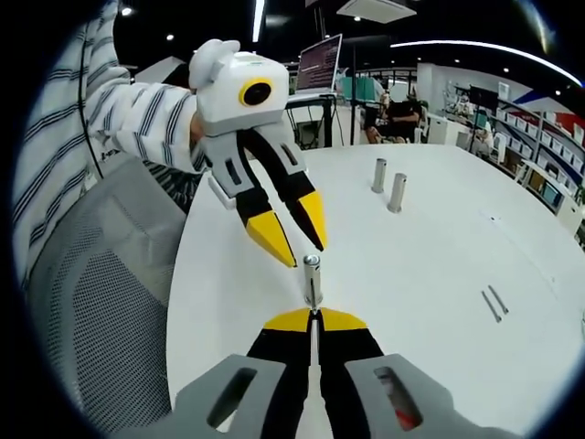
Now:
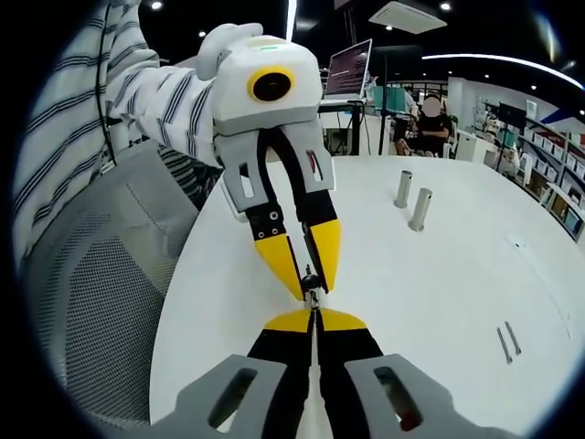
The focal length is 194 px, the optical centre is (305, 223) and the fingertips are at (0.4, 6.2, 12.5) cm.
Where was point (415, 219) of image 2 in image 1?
[393, 202]
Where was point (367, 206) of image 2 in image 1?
[346, 194]
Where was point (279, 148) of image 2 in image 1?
[253, 147]
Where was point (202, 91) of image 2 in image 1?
[176, 104]
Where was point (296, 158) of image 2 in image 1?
[273, 150]
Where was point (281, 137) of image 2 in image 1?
[257, 136]
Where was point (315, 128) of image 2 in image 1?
[285, 126]
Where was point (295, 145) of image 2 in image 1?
[270, 141]
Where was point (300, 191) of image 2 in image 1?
[280, 176]
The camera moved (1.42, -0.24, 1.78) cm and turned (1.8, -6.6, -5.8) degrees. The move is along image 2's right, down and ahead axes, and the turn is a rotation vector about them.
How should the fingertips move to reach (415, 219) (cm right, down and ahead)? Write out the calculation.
Match in image 1: (393, 202)
Lens distortion: too large to triangulate
Depth by eye: about 25.8 cm
Right of the camera: about 16.5 cm
Down from the camera: about -0.7 cm
Offset = (right, down, depth) - fingertips = (16.5, -0.7, 25.8) - (0.4, 6.2, 12.5) = (16.1, -6.9, 13.3) cm
Between the fingers? no
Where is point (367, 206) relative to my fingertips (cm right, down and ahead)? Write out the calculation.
Match in image 1: (346, 194)
Lens distortion: small
Without the rotation = (346, 194) rotated by (-1.8, 6.6, 5.8) degrees = (372, 205)
Shift in x = 372 - 367 = 5 px, too small to triangulate
Depth by eye: about 32.4 cm
Right of the camera: about 10.8 cm
Down from the camera: about -3.1 cm
Offset = (right, down, depth) - fingertips = (10.8, -3.1, 32.4) - (0.4, 6.2, 12.5) = (10.4, -9.3, 19.9) cm
Between the fingers? no
